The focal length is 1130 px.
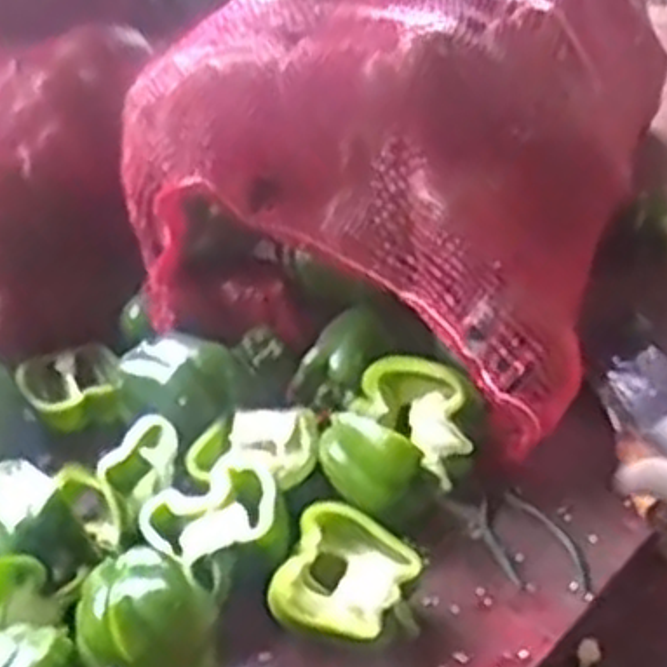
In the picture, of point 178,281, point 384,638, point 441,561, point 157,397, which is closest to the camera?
point 384,638

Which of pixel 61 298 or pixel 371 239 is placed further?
pixel 61 298

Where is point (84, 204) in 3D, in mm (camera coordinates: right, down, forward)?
(-227, -117, 1049)

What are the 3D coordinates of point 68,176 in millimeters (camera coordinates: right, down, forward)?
(-242, -142, 1052)

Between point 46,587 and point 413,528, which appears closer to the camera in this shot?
point 46,587

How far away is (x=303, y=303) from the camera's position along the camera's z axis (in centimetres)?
105.2

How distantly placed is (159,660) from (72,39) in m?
0.648

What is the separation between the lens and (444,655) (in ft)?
2.343

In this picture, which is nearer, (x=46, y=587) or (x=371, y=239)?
(x=46, y=587)

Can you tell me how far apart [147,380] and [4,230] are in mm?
212

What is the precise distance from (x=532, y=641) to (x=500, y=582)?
0.194 ft

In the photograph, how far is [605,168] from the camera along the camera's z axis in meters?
1.021

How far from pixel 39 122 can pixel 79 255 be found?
12.7 cm

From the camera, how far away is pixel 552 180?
3.212ft

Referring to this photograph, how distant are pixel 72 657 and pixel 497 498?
339 mm

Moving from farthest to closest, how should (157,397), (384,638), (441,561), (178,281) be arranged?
(178,281)
(157,397)
(441,561)
(384,638)

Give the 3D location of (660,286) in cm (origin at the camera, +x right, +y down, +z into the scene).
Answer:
(31.9, -4.5, 110.5)

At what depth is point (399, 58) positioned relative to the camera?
927 millimetres

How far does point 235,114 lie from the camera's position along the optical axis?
0.926 metres

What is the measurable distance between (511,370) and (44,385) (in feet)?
1.370

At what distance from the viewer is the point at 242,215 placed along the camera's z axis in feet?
3.083

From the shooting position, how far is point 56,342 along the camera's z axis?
1052 millimetres

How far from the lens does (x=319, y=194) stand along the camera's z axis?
3.102ft
